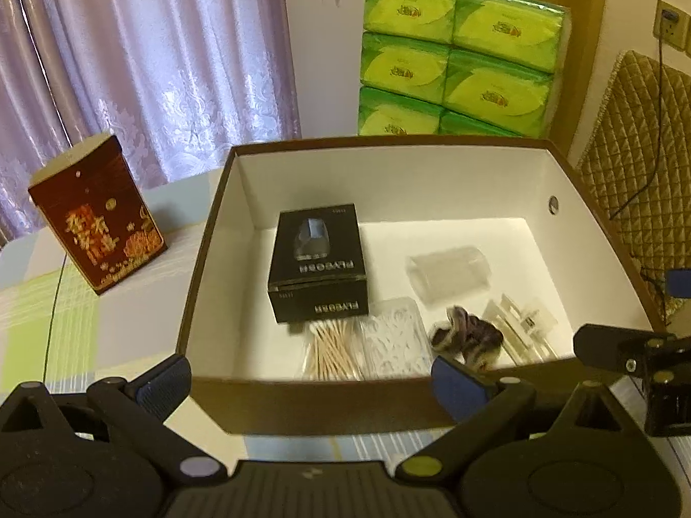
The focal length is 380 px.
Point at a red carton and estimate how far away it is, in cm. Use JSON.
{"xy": [98, 218], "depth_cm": 33.1}
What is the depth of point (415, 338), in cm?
31.2
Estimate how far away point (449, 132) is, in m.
0.45
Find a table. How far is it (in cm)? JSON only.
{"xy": [35, 312], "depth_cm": 38.1}
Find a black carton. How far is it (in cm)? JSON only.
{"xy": [318, 262], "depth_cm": 31.3}
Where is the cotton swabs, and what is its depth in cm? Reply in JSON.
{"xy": [332, 356], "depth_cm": 30.4}
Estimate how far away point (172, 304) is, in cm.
38.2
